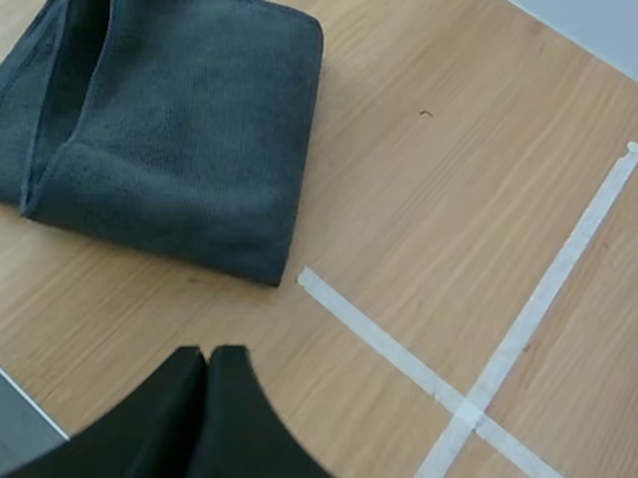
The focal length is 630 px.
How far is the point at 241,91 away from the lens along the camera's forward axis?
362mm

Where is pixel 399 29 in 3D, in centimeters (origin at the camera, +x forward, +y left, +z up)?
(46.6, -6.0, 15.8)

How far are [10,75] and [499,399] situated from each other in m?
0.35

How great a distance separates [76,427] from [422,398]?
17.8 centimetres

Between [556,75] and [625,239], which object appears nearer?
[625,239]

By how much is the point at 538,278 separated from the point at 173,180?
0.23m

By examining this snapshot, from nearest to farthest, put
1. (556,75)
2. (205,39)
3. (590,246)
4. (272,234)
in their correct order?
(272,234) → (205,39) → (590,246) → (556,75)

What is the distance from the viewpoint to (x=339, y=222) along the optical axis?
0.38 m

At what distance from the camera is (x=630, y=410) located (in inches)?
14.30

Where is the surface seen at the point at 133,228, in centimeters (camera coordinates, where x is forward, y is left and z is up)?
(31.0, 9.4, 0.5)

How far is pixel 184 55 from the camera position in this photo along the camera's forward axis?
36.6 cm

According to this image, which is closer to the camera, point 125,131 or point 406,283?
point 125,131

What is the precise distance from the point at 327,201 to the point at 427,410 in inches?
5.31

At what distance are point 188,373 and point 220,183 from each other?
247mm

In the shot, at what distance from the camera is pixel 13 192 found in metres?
0.34

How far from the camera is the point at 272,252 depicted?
33.8 centimetres

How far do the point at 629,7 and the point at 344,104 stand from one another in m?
0.27

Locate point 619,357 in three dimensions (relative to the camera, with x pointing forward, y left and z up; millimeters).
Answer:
(376, -174, -69)

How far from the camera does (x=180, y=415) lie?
0.283 ft

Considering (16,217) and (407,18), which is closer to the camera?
(16,217)

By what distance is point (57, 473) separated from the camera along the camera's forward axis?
0.216 ft

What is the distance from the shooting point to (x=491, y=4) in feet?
1.62

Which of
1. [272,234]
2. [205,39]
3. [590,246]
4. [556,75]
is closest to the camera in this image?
[272,234]
